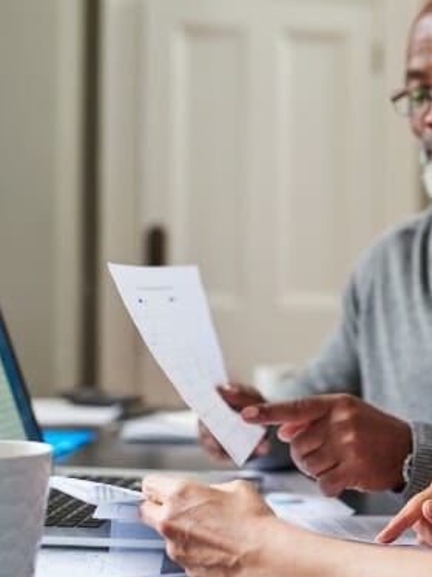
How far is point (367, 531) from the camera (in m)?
1.034
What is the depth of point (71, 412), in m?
1.908
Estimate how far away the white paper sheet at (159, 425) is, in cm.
170.8
